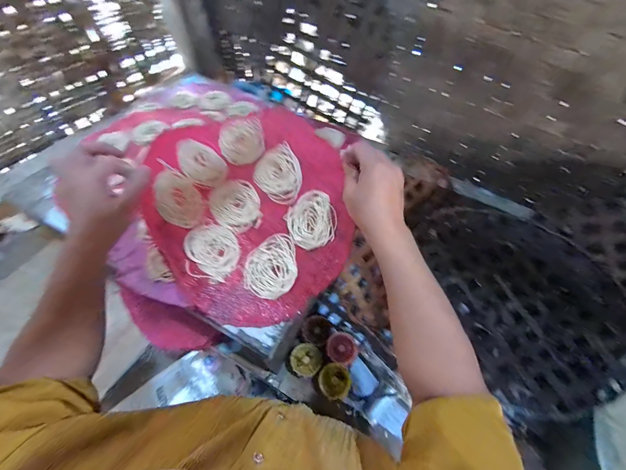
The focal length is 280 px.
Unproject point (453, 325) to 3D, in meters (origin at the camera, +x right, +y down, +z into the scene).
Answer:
(0.146, 0.094, 0.291)

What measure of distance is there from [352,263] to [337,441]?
0.936ft

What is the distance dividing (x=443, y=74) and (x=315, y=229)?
54.2 cm

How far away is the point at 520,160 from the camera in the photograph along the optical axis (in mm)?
702

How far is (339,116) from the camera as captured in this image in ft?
2.623

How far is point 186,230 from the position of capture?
1.264 ft

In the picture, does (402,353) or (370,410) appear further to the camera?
(370,410)

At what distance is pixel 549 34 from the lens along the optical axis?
19.92 inches

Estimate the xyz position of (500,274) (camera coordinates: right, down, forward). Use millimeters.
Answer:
(358, 76, 536)

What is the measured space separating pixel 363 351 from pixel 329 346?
7.7cm

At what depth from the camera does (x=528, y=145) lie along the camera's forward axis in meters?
0.669

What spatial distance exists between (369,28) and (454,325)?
69.3 cm

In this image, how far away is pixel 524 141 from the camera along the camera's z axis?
0.665m

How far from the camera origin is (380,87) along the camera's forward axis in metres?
0.753

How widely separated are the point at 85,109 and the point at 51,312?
743mm

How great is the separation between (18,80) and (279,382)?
924mm

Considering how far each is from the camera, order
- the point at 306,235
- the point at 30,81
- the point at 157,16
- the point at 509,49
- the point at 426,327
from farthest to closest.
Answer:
the point at 157,16, the point at 30,81, the point at 509,49, the point at 306,235, the point at 426,327

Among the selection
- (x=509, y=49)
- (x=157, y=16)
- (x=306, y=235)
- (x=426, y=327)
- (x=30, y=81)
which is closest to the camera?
(x=426, y=327)

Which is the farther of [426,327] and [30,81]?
[30,81]

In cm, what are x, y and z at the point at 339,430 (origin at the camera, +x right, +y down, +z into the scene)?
(3.1, 23.0, 32.9)

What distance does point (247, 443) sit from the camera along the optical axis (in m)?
0.275

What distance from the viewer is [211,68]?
3.359 feet

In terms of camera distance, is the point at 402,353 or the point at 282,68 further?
the point at 282,68
